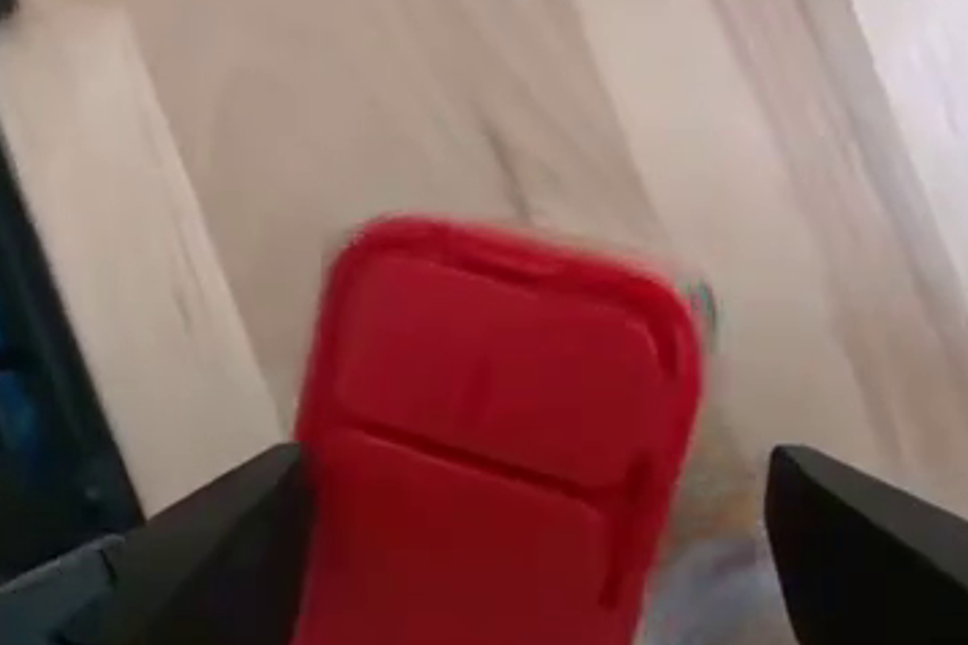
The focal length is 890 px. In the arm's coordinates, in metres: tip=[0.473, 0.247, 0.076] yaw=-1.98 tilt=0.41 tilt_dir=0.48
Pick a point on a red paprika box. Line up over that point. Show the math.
Red paprika box: at (493, 485)
Spot straight below the gripper: (542, 470)
Error right in the picture ~ -0.004 m
Error up in the picture ~ 0.000 m
Picture right, in the arm's axes = (cos(yaw), sin(yaw)) = (cos(-1.98), sin(-1.98)) = (-0.398, -0.917)
Picture up, in the arm's axes = (-sin(yaw), cos(yaw)) = (0.917, -0.398)
Move = error right * picture right + error up * picture up = -0.004 * (-0.398, -0.917) + 0.000 * (0.917, -0.398) = (0.002, 0.004) m
New position = tip + move = (0.473, 0.247) + (0.002, 0.004) = (0.475, 0.251) m
Distance to move = sqrt(0.002**2 + 0.004**2) = 0.004 m
Already lined up (within 0.02 m)? 0.004 < 0.02, so yes
